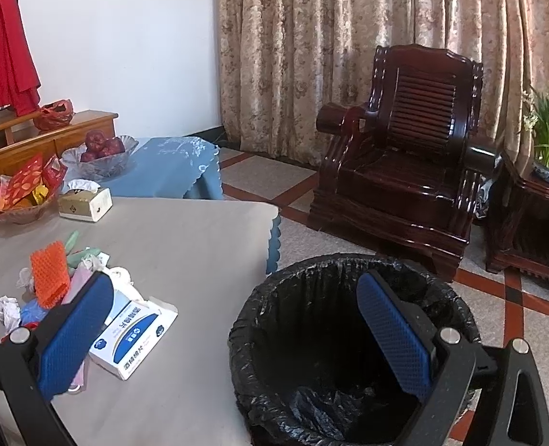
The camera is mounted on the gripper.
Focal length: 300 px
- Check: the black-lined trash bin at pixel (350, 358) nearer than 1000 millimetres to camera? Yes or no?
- Yes
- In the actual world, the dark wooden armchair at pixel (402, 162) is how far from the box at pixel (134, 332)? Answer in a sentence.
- That's roughly 1484 millimetres.
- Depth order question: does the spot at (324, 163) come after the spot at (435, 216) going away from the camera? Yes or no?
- Yes
